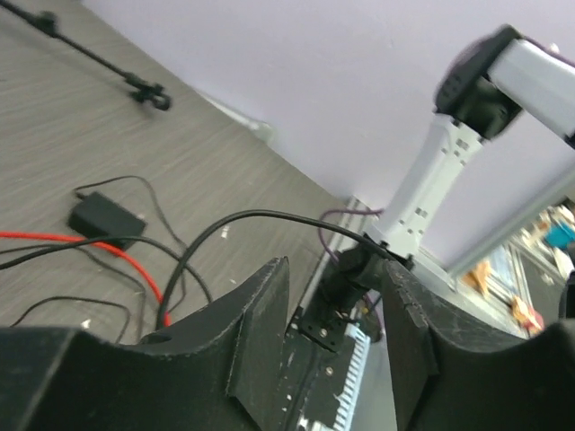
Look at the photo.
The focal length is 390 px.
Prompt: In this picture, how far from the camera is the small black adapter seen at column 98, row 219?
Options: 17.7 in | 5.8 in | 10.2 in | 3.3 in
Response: 17.7 in

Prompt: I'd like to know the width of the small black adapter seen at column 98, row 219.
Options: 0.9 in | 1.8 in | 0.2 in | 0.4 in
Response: 1.8 in

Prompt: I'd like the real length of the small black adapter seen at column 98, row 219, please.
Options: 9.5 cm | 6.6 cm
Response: 6.6 cm

